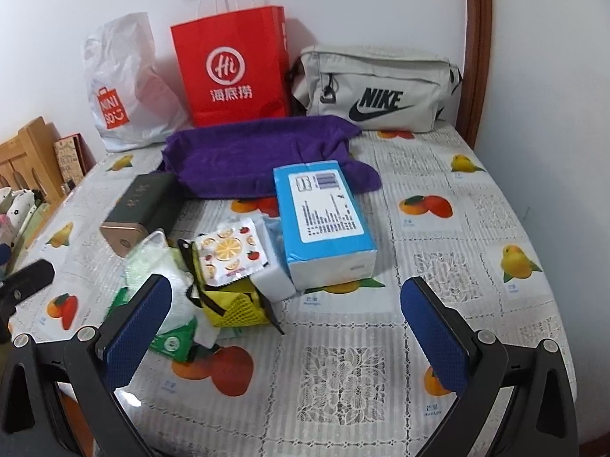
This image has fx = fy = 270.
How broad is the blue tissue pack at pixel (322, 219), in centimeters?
8.9 centimeters
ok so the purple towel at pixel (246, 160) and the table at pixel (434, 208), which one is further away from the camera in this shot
the purple towel
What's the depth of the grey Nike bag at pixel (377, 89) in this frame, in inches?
19.5 inches
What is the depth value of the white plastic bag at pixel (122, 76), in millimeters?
461 millimeters
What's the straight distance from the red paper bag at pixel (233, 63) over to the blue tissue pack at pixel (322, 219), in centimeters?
40.9 centimeters
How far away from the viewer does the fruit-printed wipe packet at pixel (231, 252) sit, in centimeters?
25.9 centimeters
